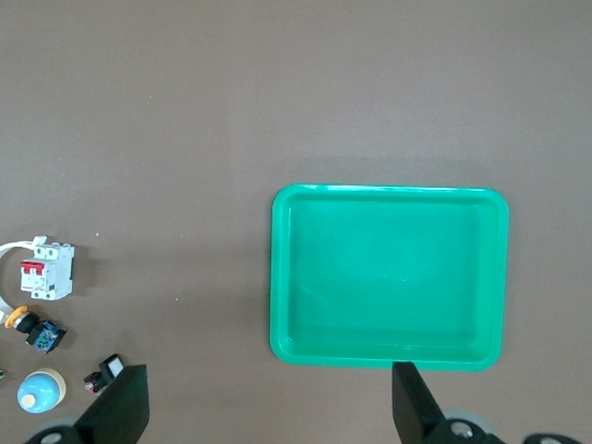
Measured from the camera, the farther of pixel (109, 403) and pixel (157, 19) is pixel (157, 19).
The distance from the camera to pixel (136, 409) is 0.139 m.
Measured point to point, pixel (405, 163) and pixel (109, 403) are 0.541 m apart.
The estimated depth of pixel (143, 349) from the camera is 0.643 m.
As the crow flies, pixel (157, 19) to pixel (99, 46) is 0.097 m.
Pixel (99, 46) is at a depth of 0.614 m.
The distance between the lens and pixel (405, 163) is 0.599 m.
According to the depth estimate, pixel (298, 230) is 0.617 m from the camera.
